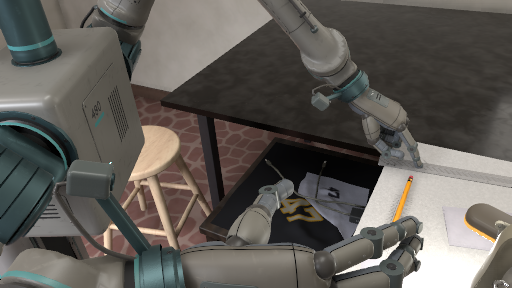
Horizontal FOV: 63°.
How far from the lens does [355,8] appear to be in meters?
1.643

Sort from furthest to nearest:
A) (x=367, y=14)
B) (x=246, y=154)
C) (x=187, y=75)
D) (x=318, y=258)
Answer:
(x=187, y=75), (x=246, y=154), (x=367, y=14), (x=318, y=258)

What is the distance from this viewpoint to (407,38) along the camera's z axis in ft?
4.474

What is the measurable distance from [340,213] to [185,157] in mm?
1147

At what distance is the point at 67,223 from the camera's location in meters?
0.618

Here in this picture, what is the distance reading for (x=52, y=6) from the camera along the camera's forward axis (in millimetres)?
2569

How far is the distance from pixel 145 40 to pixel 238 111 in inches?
62.13

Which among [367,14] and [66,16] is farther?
[66,16]

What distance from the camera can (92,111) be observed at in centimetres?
60.1

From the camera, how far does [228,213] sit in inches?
46.23

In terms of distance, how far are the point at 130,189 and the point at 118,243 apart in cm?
32.9

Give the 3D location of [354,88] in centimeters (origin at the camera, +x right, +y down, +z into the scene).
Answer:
(16.7, -9.4, 71.3)

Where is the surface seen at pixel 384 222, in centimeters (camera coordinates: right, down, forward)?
(19.9, 12.2, 65.2)

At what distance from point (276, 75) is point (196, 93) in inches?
9.28

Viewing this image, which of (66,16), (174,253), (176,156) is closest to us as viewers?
(174,253)

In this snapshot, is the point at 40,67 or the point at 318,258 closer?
the point at 318,258

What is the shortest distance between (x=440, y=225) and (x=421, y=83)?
0.570 m

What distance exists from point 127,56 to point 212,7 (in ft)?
4.577

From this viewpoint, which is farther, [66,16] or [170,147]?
[66,16]

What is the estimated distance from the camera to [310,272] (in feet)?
0.846

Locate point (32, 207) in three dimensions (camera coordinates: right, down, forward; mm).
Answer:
(-243, 69, 457)

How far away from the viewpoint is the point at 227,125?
234.5cm

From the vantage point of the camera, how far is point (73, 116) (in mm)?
549
